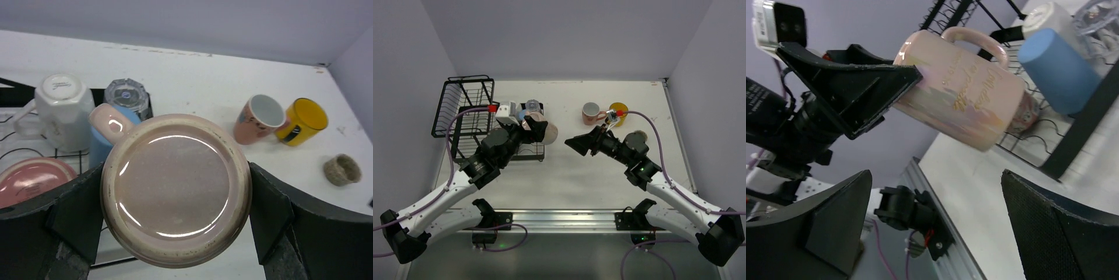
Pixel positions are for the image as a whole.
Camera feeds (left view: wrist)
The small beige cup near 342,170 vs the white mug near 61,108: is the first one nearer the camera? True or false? False.
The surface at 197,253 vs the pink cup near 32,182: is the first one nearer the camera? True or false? True.
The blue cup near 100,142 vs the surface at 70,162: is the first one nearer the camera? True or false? True.
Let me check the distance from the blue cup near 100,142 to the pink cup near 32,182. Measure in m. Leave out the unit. 0.078
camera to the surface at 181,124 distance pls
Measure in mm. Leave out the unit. 127
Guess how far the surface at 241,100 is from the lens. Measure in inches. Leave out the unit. 22.9
